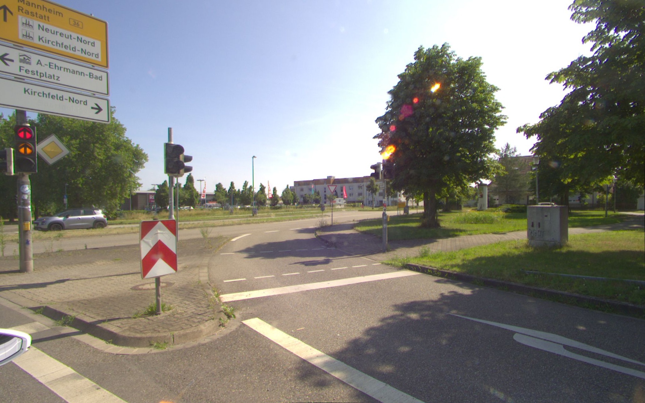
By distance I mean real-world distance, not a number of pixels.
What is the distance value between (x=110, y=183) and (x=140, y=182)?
5.77 metres

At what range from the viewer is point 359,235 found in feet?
56.1

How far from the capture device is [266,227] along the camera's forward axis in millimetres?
25712

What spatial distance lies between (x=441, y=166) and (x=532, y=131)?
6397 mm

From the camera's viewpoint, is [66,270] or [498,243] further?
[498,243]

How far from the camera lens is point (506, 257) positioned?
355 inches

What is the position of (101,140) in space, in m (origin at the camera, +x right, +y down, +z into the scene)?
(-27.54, -8.04, 41.01)

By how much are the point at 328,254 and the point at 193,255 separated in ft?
15.2

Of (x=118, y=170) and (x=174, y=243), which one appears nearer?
(x=174, y=243)

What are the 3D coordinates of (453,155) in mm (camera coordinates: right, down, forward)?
(6618, -2555, 16693)

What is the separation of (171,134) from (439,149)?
43.1ft

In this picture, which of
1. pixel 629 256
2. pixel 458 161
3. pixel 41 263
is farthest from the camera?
pixel 458 161

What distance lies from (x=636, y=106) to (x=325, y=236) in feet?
41.2

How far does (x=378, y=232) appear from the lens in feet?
54.9

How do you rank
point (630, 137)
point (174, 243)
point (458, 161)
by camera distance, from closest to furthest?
1. point (174, 243)
2. point (630, 137)
3. point (458, 161)

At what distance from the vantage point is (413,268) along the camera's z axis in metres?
8.49

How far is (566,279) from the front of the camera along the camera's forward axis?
6.10 meters

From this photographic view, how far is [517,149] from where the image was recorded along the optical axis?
6005cm

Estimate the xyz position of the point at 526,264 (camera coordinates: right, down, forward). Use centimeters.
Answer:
(480, 129, 776)

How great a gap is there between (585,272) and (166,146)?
9805mm

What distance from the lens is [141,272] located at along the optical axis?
818 cm

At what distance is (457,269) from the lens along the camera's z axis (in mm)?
7650

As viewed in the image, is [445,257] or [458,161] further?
[458,161]
